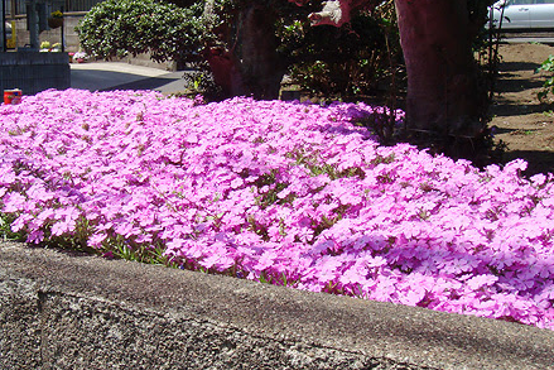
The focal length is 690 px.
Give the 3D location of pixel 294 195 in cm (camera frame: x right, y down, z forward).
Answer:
(9, 5, 350)

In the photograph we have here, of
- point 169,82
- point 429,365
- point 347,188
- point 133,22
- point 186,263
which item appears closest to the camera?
point 429,365

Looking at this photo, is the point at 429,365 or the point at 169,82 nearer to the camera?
the point at 429,365

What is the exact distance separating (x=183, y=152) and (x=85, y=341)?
6.84 feet

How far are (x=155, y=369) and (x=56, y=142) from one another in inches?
109

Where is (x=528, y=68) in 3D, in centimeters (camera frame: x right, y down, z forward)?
(618, -286, 1733)

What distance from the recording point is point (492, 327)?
198 cm

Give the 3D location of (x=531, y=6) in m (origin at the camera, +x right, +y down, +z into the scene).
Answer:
(9.09, -6.35, 25.15)

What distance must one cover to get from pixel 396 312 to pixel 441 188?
1.57 metres

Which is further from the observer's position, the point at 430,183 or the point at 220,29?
the point at 220,29

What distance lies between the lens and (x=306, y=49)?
9.39 meters

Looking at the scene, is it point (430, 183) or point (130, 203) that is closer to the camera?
point (130, 203)

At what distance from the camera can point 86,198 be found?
324 centimetres

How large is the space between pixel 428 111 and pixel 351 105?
177 cm

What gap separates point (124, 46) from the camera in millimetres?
8841

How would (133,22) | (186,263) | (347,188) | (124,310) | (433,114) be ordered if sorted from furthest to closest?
(133,22) > (433,114) > (347,188) > (186,263) > (124,310)

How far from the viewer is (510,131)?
7.93 metres

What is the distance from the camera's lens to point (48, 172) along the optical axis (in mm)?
3678

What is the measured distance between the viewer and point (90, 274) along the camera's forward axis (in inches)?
93.8

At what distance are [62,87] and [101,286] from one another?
450 inches

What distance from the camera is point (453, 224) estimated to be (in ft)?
9.45

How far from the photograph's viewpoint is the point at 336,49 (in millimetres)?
9455

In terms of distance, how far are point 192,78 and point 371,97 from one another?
292 centimetres
